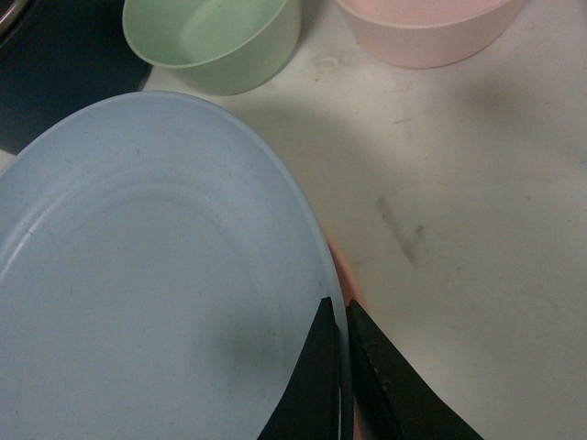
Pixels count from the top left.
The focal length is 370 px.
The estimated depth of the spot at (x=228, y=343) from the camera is 0.130 meters.
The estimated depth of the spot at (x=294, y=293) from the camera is 0.120 meters.
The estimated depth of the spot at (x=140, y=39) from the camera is 0.235 meters.
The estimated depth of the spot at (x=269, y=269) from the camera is 0.129 meters.
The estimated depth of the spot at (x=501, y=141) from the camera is 0.191 meters.
